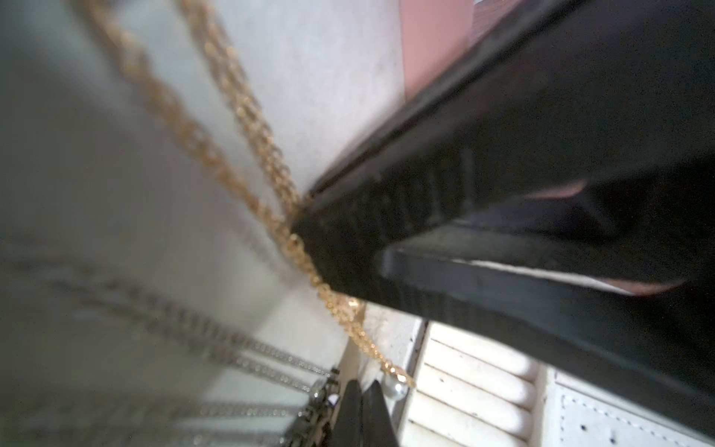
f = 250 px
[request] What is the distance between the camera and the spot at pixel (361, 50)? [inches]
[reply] 2.9 in
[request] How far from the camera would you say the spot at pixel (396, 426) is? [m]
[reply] 0.235 m
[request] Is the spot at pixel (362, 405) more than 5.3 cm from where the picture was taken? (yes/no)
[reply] yes
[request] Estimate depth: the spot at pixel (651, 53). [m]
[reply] 0.027 m
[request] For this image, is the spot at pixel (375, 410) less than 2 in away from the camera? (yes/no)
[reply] no
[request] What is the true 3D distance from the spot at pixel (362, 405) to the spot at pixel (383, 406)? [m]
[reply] 0.006 m
